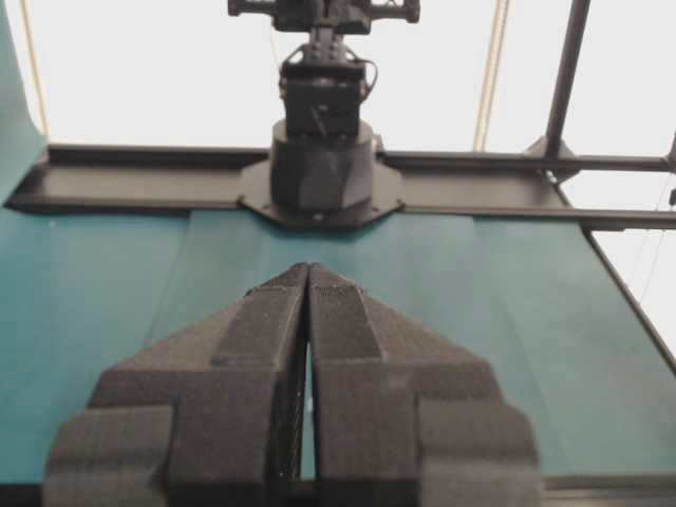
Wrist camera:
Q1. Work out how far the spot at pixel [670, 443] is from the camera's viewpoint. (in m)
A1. Approximately 0.480 metres

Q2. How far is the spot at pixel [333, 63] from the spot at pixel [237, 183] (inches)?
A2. Approximately 9.0 inches

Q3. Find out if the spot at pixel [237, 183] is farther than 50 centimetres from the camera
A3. Yes

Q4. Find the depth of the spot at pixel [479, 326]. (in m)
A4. Approximately 0.590 metres

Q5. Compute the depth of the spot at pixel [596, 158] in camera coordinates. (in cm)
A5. Approximately 89.8 centimetres

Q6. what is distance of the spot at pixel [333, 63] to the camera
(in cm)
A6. Approximately 64.8 centimetres

